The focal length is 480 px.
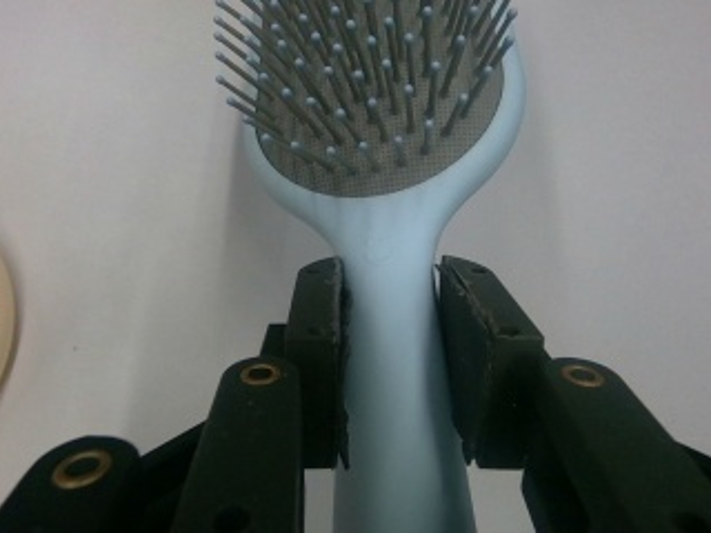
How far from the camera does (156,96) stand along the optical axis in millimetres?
197

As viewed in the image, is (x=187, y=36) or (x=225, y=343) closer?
(x=225, y=343)

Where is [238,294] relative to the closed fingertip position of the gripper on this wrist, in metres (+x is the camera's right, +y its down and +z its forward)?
(-0.049, 0.003, 0.054)

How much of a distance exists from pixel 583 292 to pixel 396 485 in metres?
0.11

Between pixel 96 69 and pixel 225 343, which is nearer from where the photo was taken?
pixel 225 343

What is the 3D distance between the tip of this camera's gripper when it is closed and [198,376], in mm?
82

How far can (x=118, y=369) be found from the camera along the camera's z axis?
6.40 inches

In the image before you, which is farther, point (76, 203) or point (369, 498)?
point (76, 203)

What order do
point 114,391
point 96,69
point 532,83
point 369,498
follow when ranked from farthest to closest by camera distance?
point 96,69 > point 532,83 > point 114,391 > point 369,498

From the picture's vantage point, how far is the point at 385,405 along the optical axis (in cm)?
7.4

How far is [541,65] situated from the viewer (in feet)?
0.60

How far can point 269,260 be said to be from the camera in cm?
17.0

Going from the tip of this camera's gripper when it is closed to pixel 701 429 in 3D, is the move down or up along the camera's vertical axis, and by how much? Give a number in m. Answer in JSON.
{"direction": "down", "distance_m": 0.041}

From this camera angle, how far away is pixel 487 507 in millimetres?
136

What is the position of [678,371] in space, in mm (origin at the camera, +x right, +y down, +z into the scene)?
(98, 32, 147)

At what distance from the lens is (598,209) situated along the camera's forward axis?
16.5cm

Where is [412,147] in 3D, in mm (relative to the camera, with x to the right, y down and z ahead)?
(10, -22, 88)

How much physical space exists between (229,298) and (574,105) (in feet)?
0.47

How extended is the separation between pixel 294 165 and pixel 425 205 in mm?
27

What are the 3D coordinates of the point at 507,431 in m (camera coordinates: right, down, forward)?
(0.021, 0.023, 0.068)

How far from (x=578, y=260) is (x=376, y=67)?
0.11 meters

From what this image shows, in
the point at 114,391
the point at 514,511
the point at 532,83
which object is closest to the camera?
the point at 514,511

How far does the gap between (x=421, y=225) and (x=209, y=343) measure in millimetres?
103

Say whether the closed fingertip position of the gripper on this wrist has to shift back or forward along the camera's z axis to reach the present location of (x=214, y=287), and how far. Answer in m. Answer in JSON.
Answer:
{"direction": "forward", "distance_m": 0.056}

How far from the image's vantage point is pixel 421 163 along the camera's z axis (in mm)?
88

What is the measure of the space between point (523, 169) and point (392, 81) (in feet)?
0.33

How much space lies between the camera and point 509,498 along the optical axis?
0.14 m
